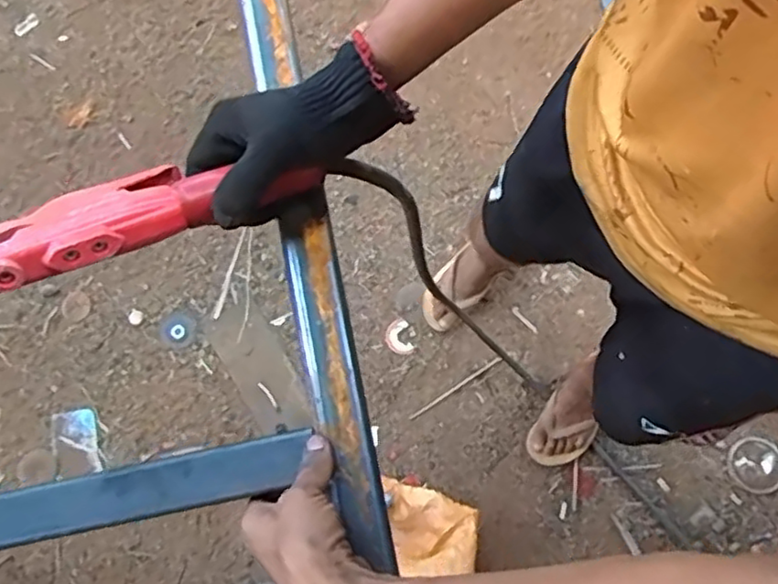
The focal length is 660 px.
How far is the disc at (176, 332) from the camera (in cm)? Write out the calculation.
Edges: (178, 311), (178, 348)
Physical size: about 7.9 cm
Apparent size = 348 - 311 = 37 px
Distance from the camera = focal length * physical size / apparent size = 660 * 7.9 / 37 = 140.9 cm
